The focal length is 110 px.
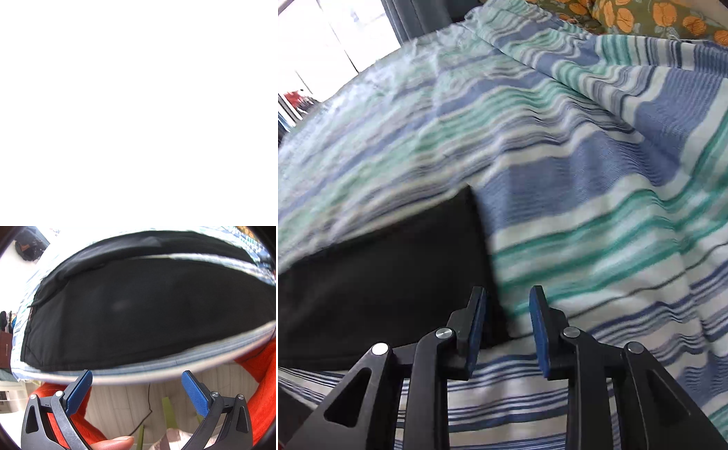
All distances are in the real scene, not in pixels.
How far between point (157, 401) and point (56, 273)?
73.0cm

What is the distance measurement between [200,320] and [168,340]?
60 millimetres

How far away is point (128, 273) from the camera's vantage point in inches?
6.82

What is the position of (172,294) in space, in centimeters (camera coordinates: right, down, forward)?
(5.5, -7.0, 15.4)

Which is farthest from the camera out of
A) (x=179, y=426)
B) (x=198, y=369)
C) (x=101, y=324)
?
(x=179, y=426)

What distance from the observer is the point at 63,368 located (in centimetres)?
15.4

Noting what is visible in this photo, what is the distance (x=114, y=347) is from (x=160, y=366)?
7.0 cm

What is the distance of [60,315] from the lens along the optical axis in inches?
7.03

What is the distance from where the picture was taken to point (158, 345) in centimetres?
14.5

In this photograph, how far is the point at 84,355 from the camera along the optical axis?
0.157 m

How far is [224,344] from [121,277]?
21.4 centimetres

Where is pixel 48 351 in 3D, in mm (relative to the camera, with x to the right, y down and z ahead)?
(-189, 27, 167)

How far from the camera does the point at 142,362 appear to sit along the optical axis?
14.8cm

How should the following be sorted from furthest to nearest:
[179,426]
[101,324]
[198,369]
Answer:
[179,426]
[101,324]
[198,369]

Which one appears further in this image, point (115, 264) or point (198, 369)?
point (115, 264)

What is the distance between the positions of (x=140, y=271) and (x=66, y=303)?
163 millimetres

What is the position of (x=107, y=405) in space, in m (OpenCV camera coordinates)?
(-0.195, 0.434, 0.570)

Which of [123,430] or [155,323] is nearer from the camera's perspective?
[155,323]

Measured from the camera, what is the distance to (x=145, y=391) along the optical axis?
0.563m

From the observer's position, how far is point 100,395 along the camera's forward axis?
1.938 ft

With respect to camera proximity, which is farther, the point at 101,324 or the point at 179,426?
the point at 179,426

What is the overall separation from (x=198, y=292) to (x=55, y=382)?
1.080ft

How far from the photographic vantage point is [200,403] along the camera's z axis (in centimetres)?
6.2
